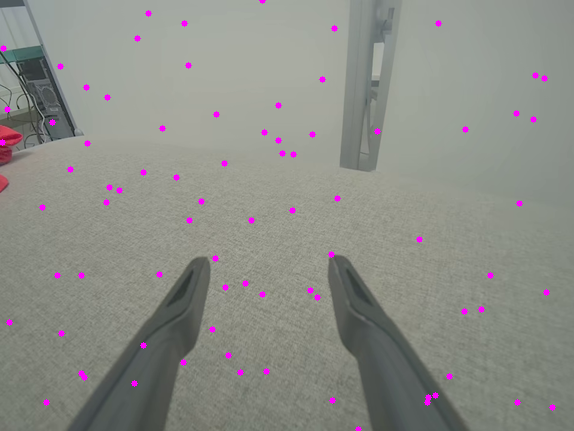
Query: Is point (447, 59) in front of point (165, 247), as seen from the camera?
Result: no
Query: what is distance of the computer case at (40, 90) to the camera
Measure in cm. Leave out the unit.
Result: 136.5
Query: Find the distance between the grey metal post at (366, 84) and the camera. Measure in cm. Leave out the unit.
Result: 53.0
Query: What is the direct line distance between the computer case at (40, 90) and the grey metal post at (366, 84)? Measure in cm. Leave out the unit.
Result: 162.0
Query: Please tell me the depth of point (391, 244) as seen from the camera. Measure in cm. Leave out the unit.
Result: 18.4
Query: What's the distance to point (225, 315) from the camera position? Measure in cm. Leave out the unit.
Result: 13.6
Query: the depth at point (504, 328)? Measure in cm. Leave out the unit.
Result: 12.9
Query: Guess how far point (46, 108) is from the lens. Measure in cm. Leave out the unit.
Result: 140.8
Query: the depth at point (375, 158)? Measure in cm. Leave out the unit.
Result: 58.4
